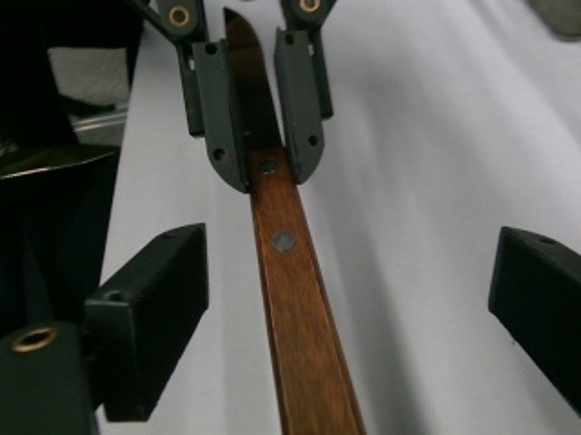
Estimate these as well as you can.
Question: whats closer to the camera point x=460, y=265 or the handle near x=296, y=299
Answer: handle near x=296, y=299

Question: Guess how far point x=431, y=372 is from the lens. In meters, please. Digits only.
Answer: 0.137

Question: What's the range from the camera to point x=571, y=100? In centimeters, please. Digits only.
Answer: 19.5

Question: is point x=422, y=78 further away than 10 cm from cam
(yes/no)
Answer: Yes.

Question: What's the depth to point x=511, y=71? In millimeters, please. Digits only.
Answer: 214

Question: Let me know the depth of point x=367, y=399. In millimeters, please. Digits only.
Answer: 136

